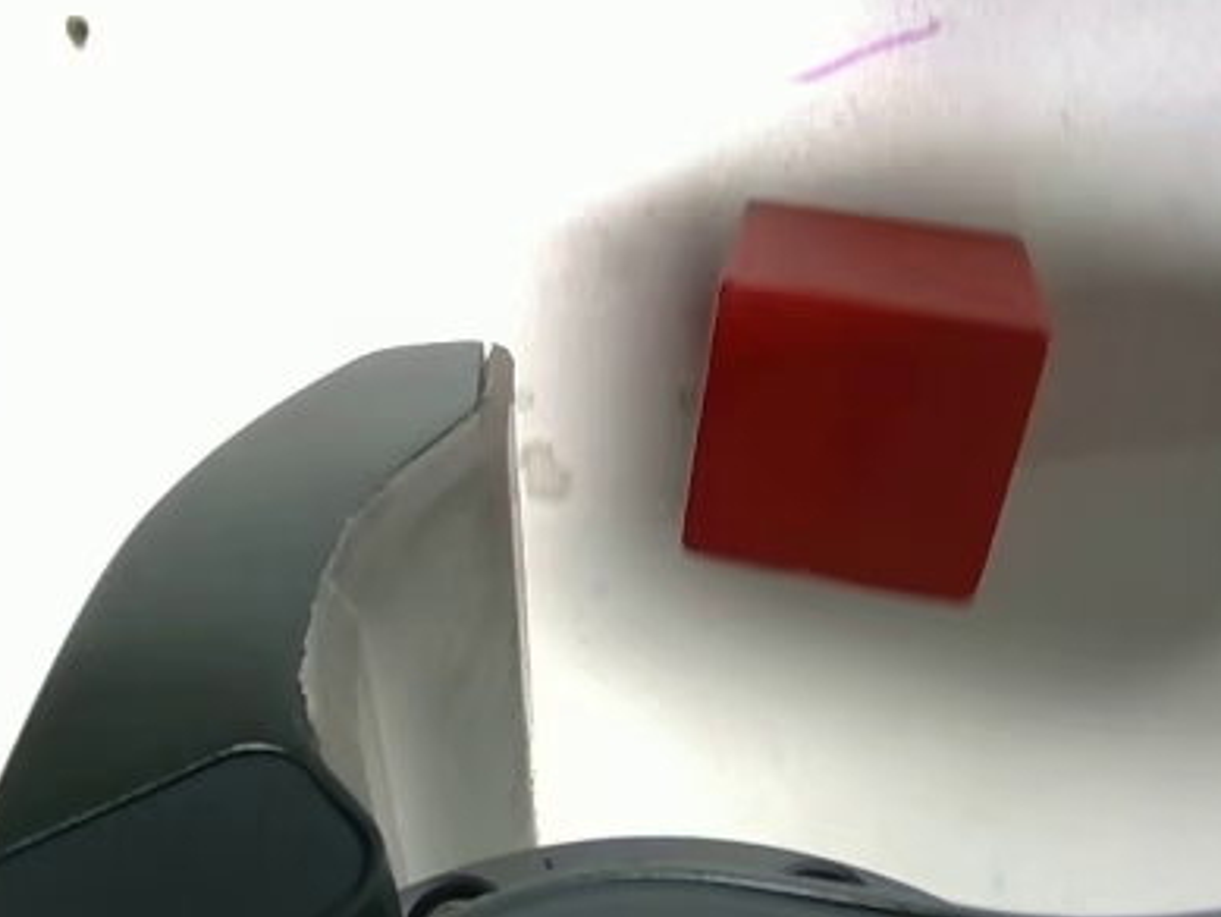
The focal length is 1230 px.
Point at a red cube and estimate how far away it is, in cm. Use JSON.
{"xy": [874, 340], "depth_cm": 15.3}
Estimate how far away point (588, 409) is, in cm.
21.0
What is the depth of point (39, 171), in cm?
21.8
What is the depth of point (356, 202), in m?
0.204
